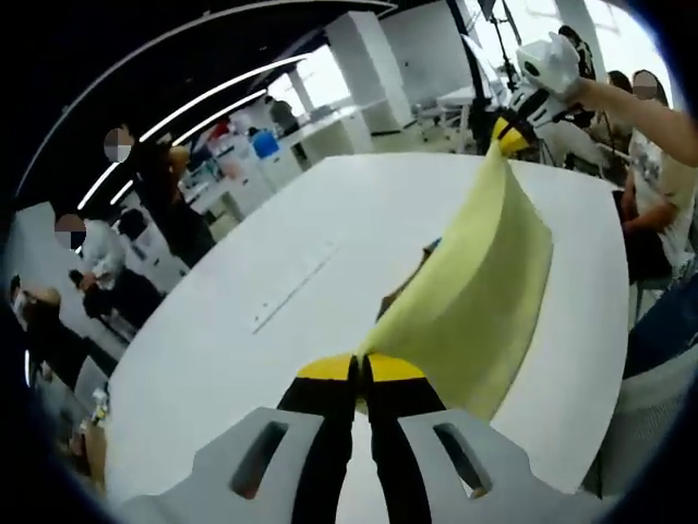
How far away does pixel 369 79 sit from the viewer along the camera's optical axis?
10.079 ft

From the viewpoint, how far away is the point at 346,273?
0.436m

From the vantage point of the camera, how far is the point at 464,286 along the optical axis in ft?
0.508

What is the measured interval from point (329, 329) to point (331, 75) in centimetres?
529.3

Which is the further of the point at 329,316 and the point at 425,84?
the point at 425,84

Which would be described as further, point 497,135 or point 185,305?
point 185,305

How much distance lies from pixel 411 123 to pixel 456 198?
3938 mm

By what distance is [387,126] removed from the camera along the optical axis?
3531 millimetres

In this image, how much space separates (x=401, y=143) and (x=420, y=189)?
314.1 cm

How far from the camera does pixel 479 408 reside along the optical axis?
17.7 cm

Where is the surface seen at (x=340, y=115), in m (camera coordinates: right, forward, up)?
(-0.246, 2.738, 1.961)

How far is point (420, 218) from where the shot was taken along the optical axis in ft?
1.549

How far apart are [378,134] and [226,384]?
14.287 feet

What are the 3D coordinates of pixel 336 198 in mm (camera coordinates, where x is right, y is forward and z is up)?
(-68, 693, 184)

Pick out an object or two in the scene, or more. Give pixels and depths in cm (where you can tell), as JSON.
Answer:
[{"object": "white table", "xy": [327, 217], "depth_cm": 61.8}, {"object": "pale yellow garment", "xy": [480, 295]}]

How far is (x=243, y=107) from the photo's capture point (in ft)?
14.596

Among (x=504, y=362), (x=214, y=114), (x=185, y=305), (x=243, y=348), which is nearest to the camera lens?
(x=504, y=362)

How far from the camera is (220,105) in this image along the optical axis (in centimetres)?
410.4
